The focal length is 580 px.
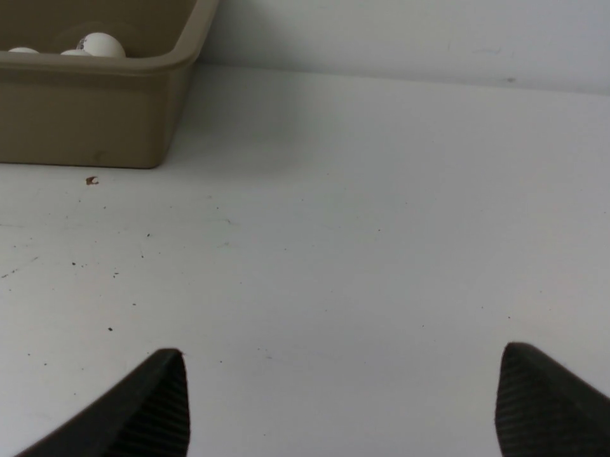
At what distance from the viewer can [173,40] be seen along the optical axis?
1.738ft

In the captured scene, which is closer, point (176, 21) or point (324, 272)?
point (324, 272)

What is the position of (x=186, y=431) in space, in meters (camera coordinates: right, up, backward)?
(-0.024, -0.041, -0.117)

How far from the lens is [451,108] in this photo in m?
0.53

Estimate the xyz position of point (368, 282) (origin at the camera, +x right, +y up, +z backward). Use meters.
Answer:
(0.038, -0.032, -0.342)

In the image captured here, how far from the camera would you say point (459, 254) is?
36.7 centimetres

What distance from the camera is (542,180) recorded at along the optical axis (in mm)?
443

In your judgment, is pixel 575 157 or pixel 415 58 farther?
pixel 415 58

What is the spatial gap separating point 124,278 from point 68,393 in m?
0.08

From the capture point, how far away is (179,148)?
0.44 metres

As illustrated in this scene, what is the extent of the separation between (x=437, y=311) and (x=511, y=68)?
1.105 feet

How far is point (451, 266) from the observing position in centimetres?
35.8

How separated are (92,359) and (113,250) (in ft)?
0.27

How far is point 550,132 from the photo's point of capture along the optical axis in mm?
506

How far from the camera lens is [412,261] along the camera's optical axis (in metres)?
0.36

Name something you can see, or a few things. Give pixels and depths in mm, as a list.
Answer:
- bin (33, 121): 378 mm

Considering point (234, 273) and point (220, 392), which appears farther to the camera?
point (234, 273)

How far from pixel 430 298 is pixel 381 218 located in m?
0.08
